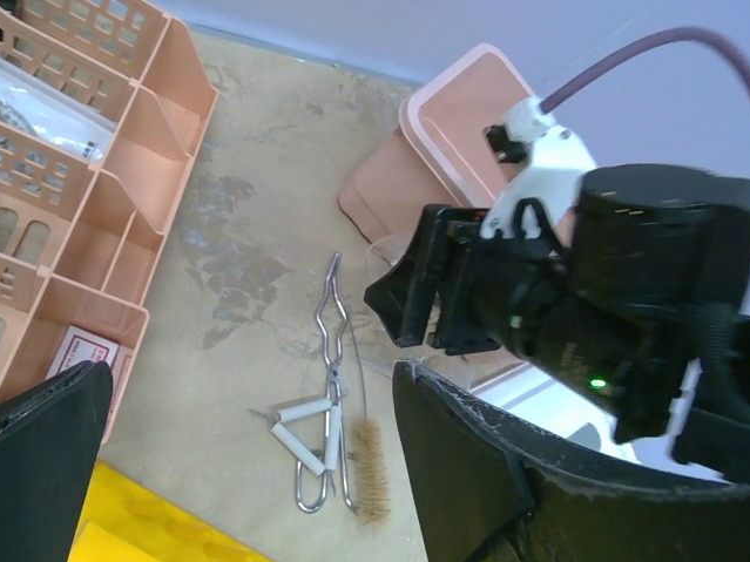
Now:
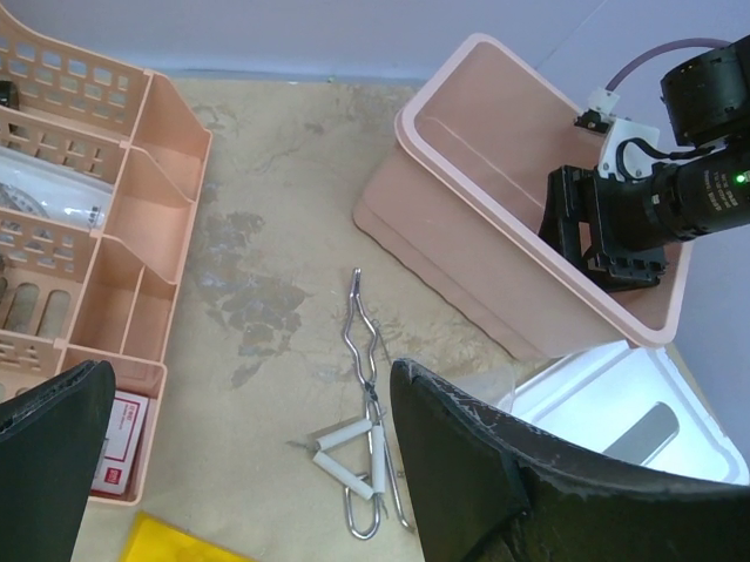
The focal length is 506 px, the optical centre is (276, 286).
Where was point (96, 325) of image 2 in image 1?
[75, 263]
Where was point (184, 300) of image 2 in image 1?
[166, 254]
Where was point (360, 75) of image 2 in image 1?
[365, 67]
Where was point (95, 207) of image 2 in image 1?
[91, 142]
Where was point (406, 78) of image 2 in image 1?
[407, 78]
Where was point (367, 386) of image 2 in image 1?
[332, 367]
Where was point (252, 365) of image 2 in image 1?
[225, 329]
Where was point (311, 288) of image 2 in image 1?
[291, 264]
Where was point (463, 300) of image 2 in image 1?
hidden
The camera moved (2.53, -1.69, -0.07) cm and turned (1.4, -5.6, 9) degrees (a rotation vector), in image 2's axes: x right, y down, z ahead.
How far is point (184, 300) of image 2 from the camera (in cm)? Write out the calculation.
Match in image 1: (166, 254)
Lens distortion: small
Without the rotation = (166, 254) rotated by (-1.4, 5.6, -9) degrees = (214, 280)
Parallax in x = 214 - 184 = 30 px
Pixels from centre = 214 - 276 = -62 px
Depth = (focal length × move right - pixels from centre × move ahead) / parallax = (506 × 2.53 - (-62) × (-0.07)) / 30 = (1280.18 - 4.34) / 30 = 1275.84 / 30 = 42.5 cm
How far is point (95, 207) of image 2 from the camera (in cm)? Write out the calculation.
Match in image 1: (91, 142)
Lens distortion: small
Without the rotation = (91, 142) rotated by (-1.4, 5.6, -9) degrees = (128, 185)
Parallax in x = 128 - 95 = 33 px
Pixels from centre = 128 - 276 = -148 px
Depth = (focal length × move right - pixels from centre × move ahead) / parallax = (506 × 2.53 - (-148) × (-0.07)) / 33 = (1280.18 - 10.36) / 33 = 1269.82 / 33 = 38.5 cm
